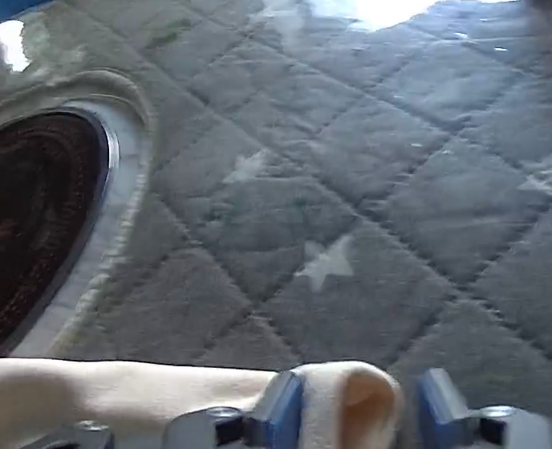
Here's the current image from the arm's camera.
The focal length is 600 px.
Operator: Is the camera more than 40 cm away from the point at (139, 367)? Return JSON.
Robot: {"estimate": false}
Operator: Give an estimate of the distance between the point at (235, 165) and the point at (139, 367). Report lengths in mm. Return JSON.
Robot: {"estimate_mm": 125}
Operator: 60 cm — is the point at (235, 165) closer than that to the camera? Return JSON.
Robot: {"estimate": true}
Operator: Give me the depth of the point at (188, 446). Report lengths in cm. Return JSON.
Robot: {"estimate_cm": 8.2}
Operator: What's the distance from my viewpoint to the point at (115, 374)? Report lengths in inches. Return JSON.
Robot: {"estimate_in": 6.7}
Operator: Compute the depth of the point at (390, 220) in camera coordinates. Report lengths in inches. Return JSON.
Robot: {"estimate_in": 8.6}
